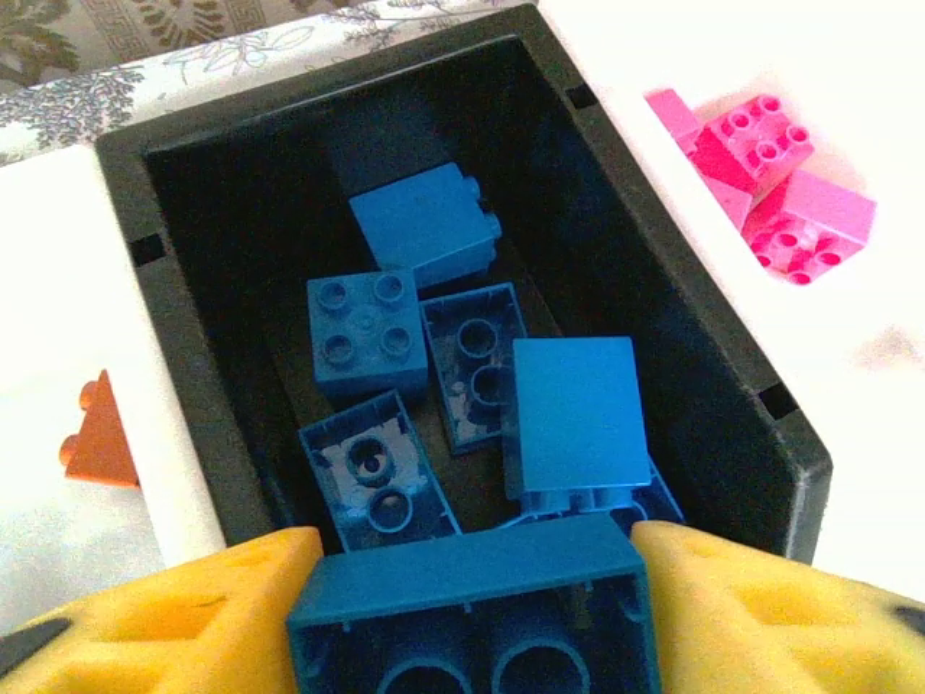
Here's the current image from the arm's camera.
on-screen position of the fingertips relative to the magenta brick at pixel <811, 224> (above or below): below
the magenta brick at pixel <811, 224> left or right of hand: right
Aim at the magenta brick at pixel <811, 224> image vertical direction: up
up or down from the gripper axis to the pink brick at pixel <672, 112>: up
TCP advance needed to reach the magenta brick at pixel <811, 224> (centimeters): 12.2
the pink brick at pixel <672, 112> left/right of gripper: right
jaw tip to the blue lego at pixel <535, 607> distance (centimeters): 1.6
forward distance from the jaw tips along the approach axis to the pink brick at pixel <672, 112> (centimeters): 15.0
